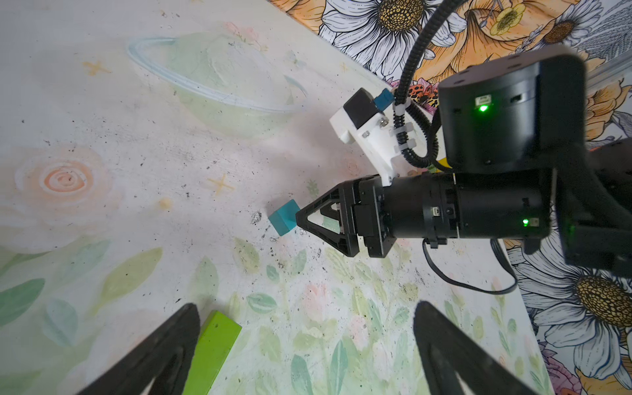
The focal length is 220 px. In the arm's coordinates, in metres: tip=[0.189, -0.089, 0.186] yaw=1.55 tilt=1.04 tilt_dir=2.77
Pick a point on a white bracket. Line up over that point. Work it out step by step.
White bracket: pixel (373, 143)
Spot straight below the gripper: (226, 316)
Gap right in the picture ≈ 0.087 m
Gap up in the picture ≈ 0.136 m
Picture right, in the arm's axes = (cos(yaw), sin(yaw)) = (cos(1.55), sin(1.55)) = (0.021, 1.000)
Picture up, in the arm's axes = (-sin(yaw), cos(yaw)) = (-1.000, 0.021)
Move = gap right * picture right + gap up * picture up = 0.087 * (0.021, 1.000) + 0.136 * (-1.000, 0.021) = (-0.134, 0.090) m
New position = tip + move = (0.189, -0.089) + (-0.134, 0.090) = (0.055, 0.001) m
Length of the move = sqrt((-0.134)^2 + 0.090^2) = 0.161 m
Lined up before the move (within 0.02 m)? 0.161 >= 0.02, so no
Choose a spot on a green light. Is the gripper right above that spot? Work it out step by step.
Green light: pixel (483, 108)
Spot straight below the gripper: (226, 316)
Gap right in the picture ≈ 0.088 m
Gap up in the picture ≈ 0.104 m
Picture right, in the arm's axes = (cos(yaw), sin(yaw)) = (cos(1.55), sin(1.55)) = (0.021, 1.000)
Picture up, in the arm's axes = (-sin(yaw), cos(yaw)) = (-1.000, 0.021)
Move = gap right * picture right + gap up * picture up = 0.088 * (0.021, 1.000) + 0.104 * (-1.000, 0.021) = (-0.102, 0.090) m
New position = tip + move = (0.189, -0.089) + (-0.102, 0.090) = (0.087, 0.001) m
Length of the move = sqrt((-0.102)^2 + 0.090^2) = 0.136 m
Lined up (within 0.02 m)? 0.136 >= 0.02, so no
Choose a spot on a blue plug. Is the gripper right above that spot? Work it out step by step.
Blue plug: pixel (383, 97)
Spot straight below the gripper: (226, 316)
Gap right in the picture ≈ 0.084 m
Gap up in the picture ≈ 0.170 m
Picture right, in the arm's axes = (cos(yaw), sin(yaw)) = (cos(1.55), sin(1.55)) = (0.021, 1.000)
Picture up, in the arm's axes = (-sin(yaw), cos(yaw)) = (-1.000, 0.021)
Move = gap right * picture right + gap up * picture up = 0.084 * (0.021, 1.000) + 0.170 * (-1.000, 0.021) = (-0.168, 0.088) m
New position = tip + move = (0.189, -0.089) + (-0.168, 0.088) = (0.021, -0.001) m
Length of the move = sqrt((-0.168)^2 + 0.088^2) = 0.190 m
Lined up (within 0.02 m)? 0.190 >= 0.02, so no
